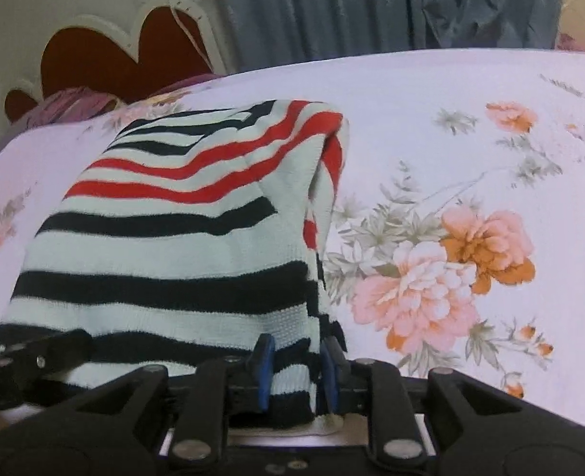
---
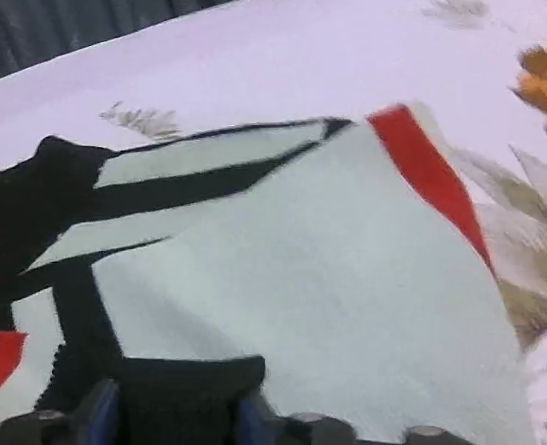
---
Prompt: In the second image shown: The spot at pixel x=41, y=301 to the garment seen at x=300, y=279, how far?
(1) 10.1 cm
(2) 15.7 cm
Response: 1

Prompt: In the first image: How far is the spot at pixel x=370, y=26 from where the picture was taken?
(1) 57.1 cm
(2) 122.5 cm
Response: 2

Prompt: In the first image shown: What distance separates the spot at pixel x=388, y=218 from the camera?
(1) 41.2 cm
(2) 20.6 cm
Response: 2

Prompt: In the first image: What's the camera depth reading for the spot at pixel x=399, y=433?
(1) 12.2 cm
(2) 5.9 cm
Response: 2

